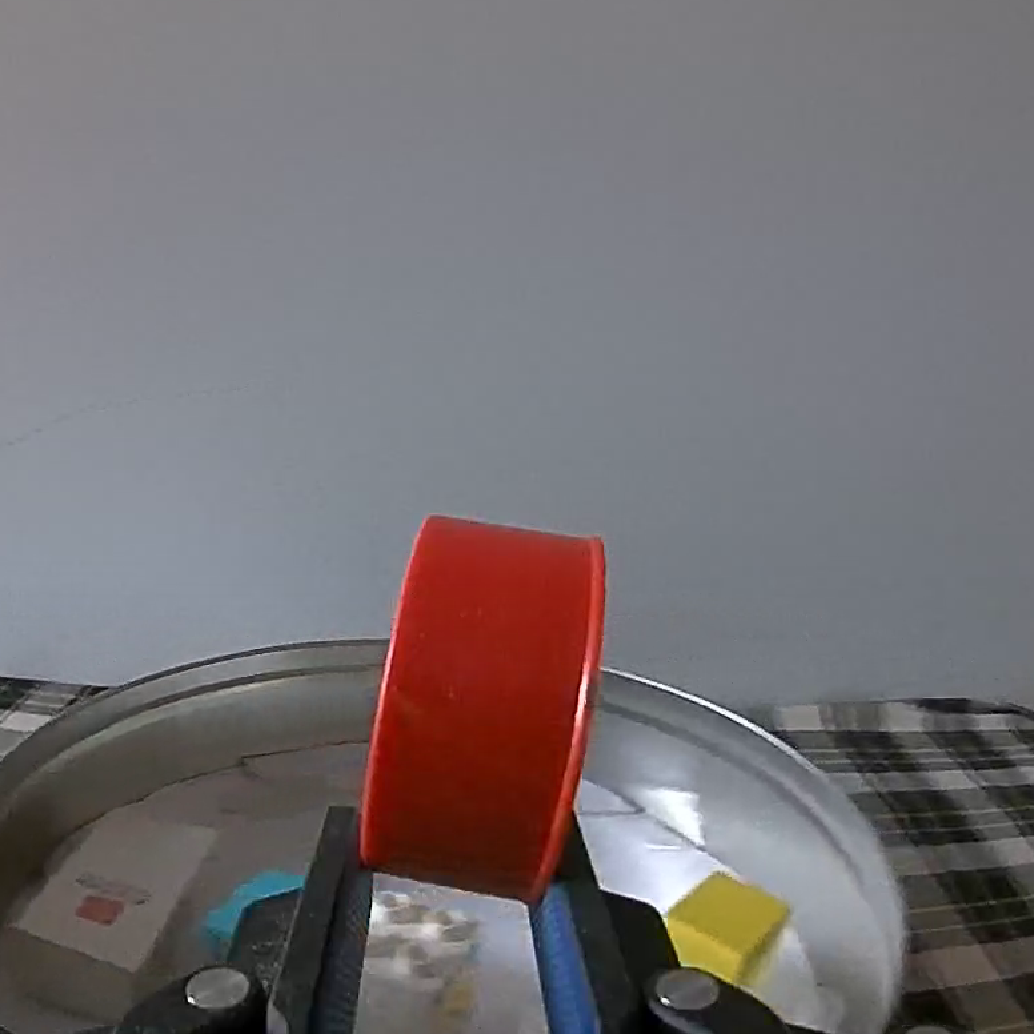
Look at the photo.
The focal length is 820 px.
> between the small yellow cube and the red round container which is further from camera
small yellow cube
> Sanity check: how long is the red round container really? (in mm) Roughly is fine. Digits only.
47
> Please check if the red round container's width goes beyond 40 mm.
No.
